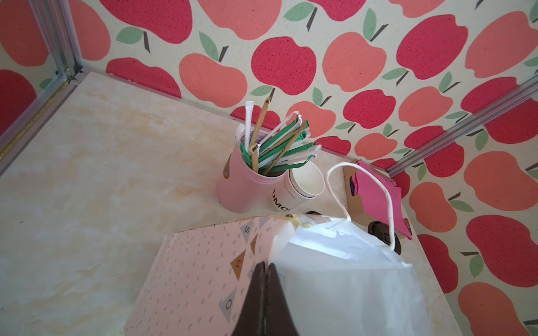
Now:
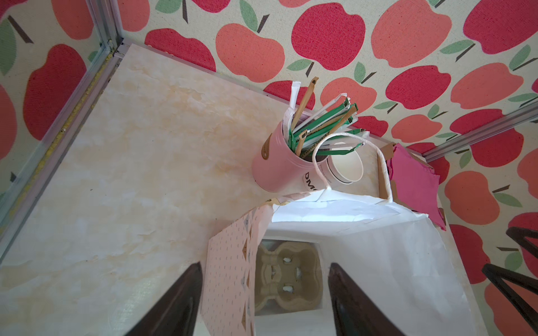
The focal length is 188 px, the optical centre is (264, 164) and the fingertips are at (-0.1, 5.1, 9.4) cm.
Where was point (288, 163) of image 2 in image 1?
[250, 181]
